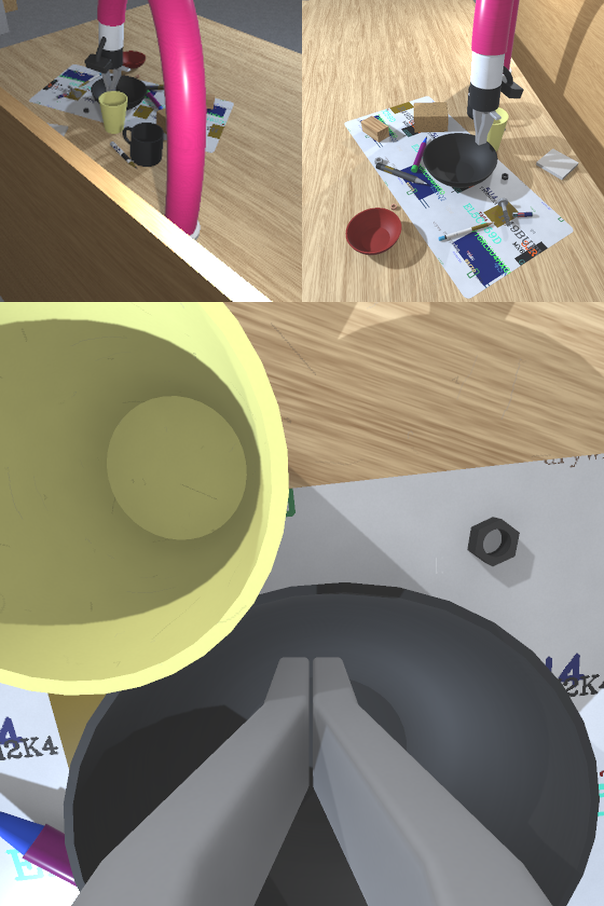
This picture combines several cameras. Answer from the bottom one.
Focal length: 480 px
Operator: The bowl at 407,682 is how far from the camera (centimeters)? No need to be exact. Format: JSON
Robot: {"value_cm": 20}
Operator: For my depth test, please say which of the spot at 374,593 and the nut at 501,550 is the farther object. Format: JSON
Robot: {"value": "nut at 501,550"}
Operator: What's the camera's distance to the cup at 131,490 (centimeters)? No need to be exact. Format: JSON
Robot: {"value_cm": 18}
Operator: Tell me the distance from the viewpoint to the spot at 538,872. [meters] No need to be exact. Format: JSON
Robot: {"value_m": 0.18}
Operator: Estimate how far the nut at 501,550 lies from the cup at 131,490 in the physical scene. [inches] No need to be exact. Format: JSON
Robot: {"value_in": 6}
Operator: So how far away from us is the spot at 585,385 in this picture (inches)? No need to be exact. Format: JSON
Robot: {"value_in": 7}
